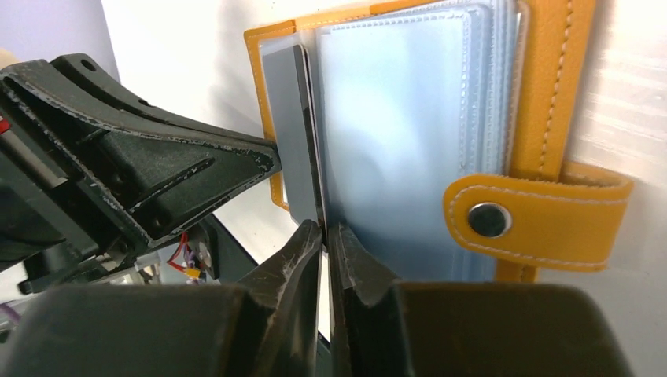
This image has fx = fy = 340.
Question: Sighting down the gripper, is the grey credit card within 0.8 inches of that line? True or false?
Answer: false

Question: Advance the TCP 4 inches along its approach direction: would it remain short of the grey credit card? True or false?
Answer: false

